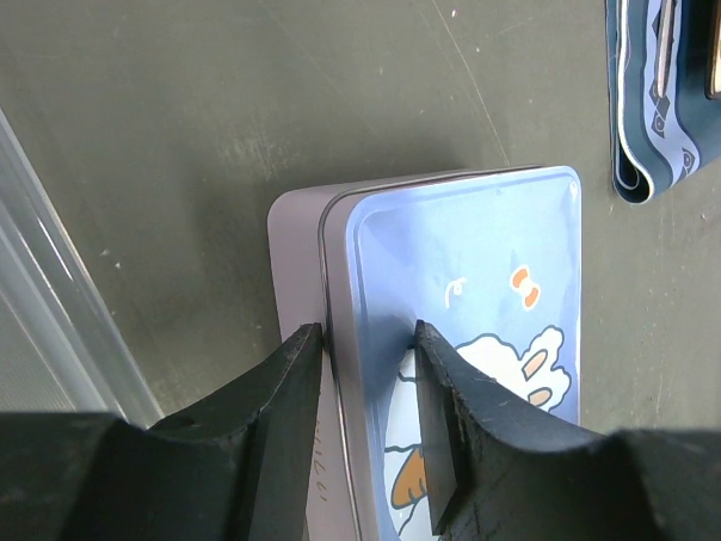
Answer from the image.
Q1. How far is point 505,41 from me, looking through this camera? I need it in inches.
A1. 8.7 inches.

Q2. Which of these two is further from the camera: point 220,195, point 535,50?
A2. Point 535,50.

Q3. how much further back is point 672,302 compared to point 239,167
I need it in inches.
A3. 9.3 inches.

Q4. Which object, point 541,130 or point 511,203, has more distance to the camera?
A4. Point 541,130.

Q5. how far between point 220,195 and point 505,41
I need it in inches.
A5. 6.2 inches.

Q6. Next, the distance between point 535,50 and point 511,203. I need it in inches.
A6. 4.7 inches.

